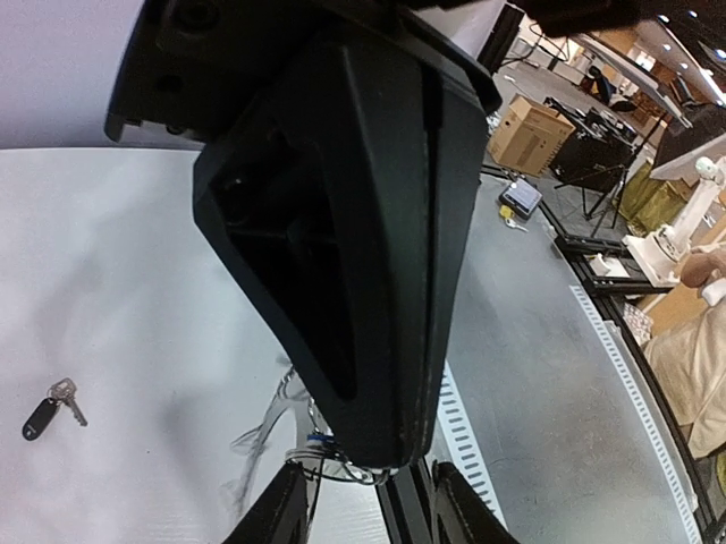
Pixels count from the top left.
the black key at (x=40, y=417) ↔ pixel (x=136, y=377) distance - 10.6 centimeters
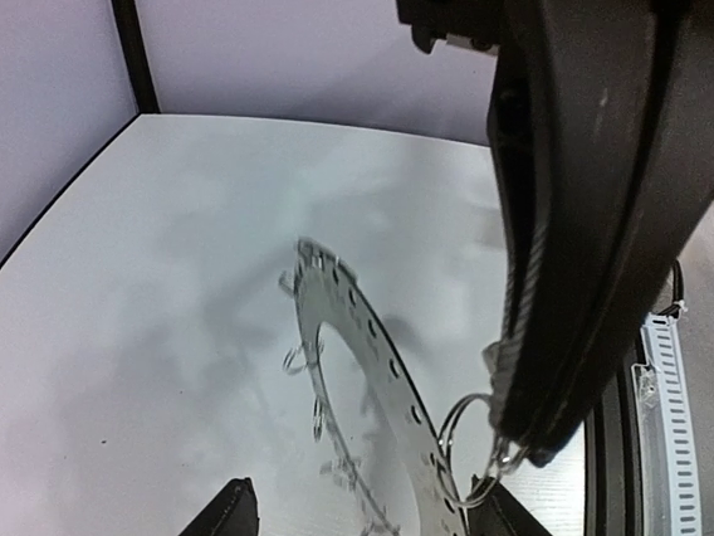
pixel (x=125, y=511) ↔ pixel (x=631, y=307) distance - 36.8 centimeters
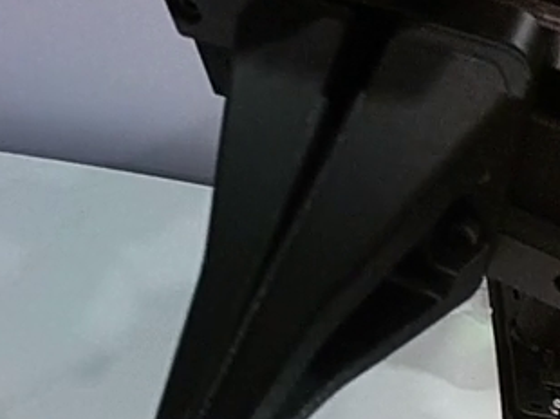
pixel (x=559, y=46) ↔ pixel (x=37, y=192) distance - 64.5 centimeters
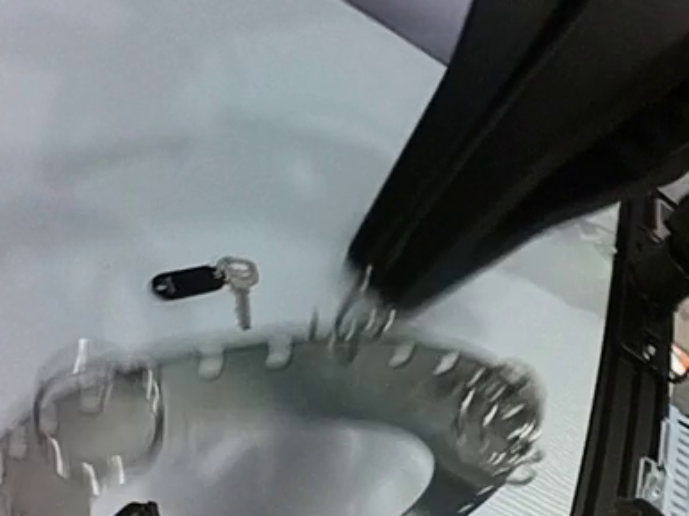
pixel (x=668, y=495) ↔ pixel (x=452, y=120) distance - 48.1 centimeters
